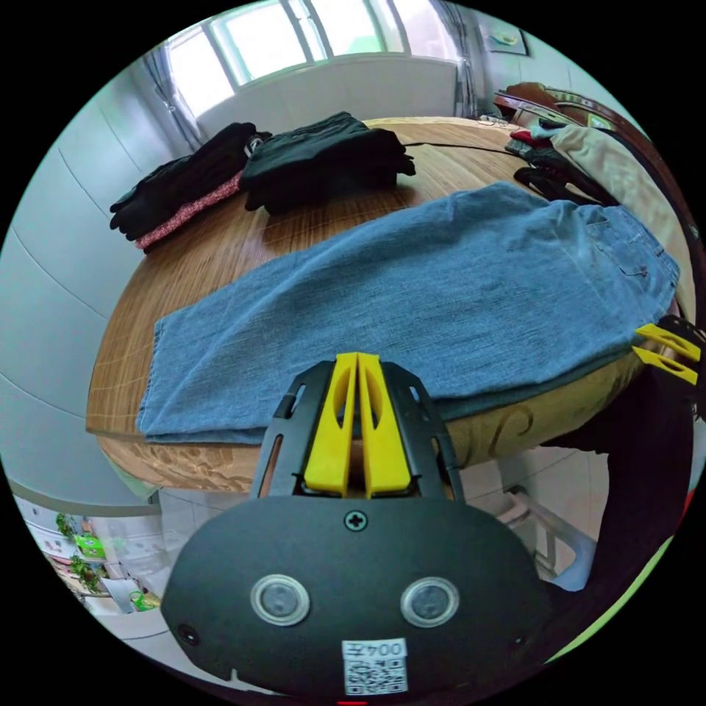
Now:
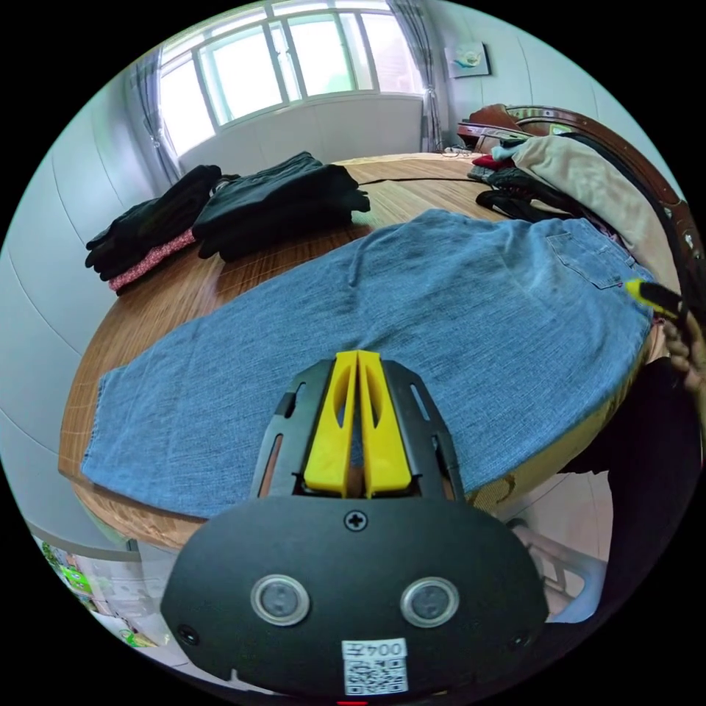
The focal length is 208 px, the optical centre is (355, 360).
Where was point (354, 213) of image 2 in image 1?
[400, 176]
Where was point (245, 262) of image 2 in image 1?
[291, 215]
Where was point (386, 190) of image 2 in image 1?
[425, 154]
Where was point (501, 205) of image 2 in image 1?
[537, 184]
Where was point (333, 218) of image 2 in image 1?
[379, 179]
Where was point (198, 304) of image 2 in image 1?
[247, 254]
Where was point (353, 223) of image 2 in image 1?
[398, 185]
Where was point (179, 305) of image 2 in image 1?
[223, 255]
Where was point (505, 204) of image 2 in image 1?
[541, 184]
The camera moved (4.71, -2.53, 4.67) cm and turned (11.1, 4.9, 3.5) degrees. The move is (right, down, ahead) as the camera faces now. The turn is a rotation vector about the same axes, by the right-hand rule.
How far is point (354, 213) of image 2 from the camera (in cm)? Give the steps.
Match in image 1: (400, 176)
Lens distortion: too large to triangulate
Depth by eye ≈ 46.7 cm
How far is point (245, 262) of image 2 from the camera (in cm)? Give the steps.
Match in image 1: (291, 215)
Lens distortion: too large to triangulate
Depth by eye ≈ 42.0 cm
